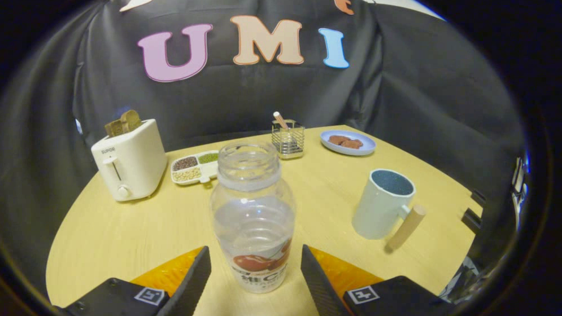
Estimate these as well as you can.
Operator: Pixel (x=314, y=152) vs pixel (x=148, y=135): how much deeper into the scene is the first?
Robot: roughly 26.2 centimeters
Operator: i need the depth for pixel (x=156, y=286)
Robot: roughly 5.9 centimeters
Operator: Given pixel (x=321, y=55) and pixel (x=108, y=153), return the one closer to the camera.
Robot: pixel (x=108, y=153)
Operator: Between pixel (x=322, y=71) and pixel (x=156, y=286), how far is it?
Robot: roughly 99.1 centimeters
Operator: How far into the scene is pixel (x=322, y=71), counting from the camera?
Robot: roughly 81.7 centimeters
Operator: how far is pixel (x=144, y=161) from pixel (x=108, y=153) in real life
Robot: roughly 8.7 centimeters
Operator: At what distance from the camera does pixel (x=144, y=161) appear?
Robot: roughly 30.7 centimeters
